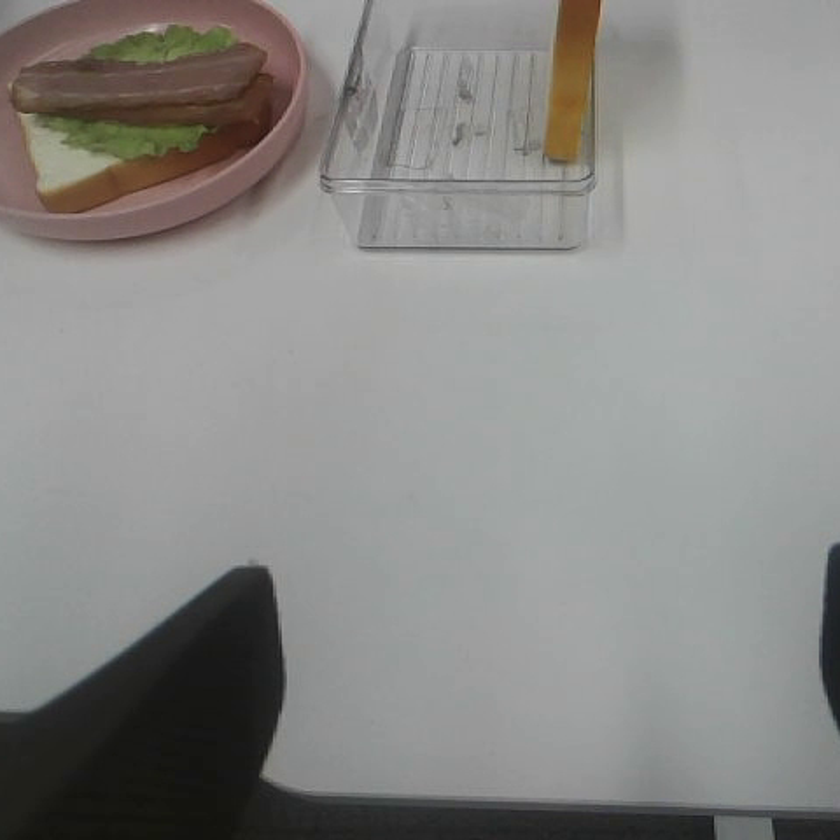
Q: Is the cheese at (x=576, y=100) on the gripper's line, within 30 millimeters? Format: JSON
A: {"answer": false}
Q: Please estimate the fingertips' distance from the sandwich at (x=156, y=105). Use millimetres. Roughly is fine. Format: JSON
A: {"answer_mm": 434}
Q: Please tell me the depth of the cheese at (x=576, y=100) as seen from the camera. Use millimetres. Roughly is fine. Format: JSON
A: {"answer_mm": 447}
